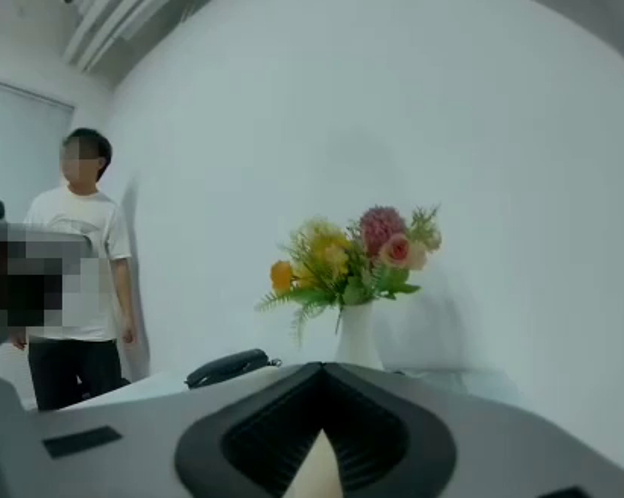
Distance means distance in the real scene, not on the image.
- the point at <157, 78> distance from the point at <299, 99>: 119.5 centimetres
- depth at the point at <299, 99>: 63.5 centimetres
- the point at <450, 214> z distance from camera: 46.1 centimetres
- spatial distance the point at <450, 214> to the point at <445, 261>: 10.7 centimetres
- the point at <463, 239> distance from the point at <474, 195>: 10.4 centimetres
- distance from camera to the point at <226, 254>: 72.6 centimetres
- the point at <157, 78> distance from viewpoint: 108.2 centimetres
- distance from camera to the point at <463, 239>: 44.8 centimetres
